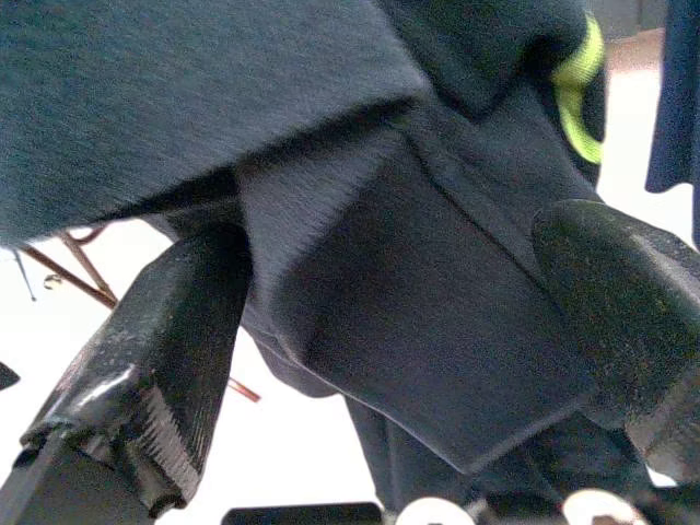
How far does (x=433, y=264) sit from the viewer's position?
0.108 metres

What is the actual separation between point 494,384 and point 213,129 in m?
0.093

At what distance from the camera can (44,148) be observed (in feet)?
0.214

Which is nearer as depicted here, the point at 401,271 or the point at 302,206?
the point at 302,206

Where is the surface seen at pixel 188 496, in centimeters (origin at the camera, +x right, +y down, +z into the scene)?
(-2.4, 3.6, 6.5)

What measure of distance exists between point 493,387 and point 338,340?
0.044 m

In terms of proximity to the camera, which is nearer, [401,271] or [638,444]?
[638,444]

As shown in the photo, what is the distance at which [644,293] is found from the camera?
65 mm

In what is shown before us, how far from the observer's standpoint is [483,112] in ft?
0.348

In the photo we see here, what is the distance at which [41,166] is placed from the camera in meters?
0.066

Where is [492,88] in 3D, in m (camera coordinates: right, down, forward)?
(0.033, -0.040, 0.104)

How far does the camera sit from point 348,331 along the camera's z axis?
0.108 meters

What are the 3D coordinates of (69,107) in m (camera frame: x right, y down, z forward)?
(-0.042, -0.022, 0.065)

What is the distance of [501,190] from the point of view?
10.9 cm

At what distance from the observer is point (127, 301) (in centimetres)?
6.6

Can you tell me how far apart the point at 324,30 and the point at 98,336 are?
0.055 m

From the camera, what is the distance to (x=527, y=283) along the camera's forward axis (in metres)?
0.111

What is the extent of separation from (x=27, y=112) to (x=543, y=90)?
0.110 m

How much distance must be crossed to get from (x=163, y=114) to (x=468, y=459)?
11.5 centimetres

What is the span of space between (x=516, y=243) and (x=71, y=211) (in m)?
0.094

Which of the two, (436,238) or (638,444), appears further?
(436,238)
